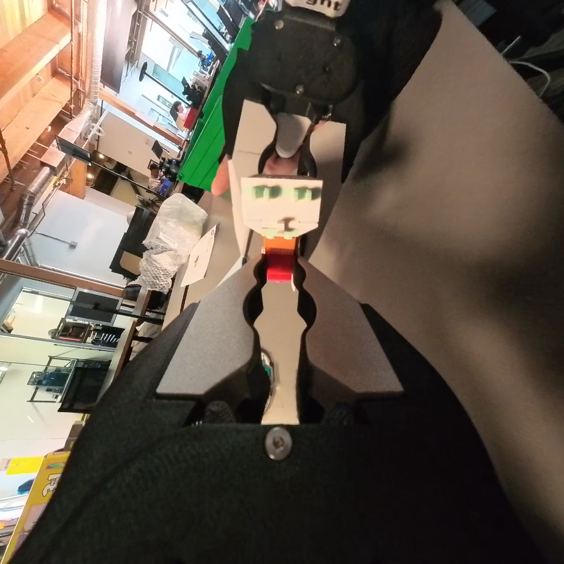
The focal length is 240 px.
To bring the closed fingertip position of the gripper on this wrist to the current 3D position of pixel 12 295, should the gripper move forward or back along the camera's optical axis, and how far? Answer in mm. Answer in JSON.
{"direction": "forward", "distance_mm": 4304}

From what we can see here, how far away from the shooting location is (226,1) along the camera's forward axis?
3.907 metres

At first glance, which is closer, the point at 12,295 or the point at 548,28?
the point at 548,28

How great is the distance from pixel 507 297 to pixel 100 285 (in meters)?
5.523

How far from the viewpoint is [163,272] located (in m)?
0.686

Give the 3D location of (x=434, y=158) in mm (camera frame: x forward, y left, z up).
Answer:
(160, -103, 83)

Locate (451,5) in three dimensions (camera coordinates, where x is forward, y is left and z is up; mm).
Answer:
(190, -136, 222)

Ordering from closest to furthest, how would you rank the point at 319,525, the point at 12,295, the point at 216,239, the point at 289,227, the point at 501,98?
the point at 319,525, the point at 289,227, the point at 501,98, the point at 216,239, the point at 12,295

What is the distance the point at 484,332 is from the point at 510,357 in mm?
13

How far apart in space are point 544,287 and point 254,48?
207 millimetres

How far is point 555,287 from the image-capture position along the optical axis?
3.81 inches

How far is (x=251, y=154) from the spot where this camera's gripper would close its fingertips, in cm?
7.4

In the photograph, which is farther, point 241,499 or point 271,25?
point 271,25

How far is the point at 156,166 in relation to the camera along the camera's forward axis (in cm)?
465.2

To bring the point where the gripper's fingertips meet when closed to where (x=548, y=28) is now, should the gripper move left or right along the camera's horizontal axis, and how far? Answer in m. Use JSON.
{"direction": "right", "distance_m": 0.610}

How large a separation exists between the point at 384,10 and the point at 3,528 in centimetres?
761.3

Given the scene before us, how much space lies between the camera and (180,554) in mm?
37

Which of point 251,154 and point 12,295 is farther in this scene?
point 12,295

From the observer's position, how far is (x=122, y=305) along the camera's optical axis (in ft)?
14.027

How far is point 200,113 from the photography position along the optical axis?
3.855 m

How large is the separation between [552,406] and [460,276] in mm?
62

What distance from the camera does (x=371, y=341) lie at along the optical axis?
7.9 centimetres

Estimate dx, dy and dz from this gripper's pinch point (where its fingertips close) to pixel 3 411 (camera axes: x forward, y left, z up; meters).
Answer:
(4.472, 5.451, -2.544)

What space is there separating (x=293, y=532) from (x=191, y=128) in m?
5.121

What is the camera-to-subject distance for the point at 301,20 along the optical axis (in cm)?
15.5

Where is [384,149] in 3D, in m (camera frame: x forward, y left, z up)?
(0.199, -0.086, 0.112)

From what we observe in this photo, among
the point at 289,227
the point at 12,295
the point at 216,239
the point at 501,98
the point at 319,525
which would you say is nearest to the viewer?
the point at 319,525
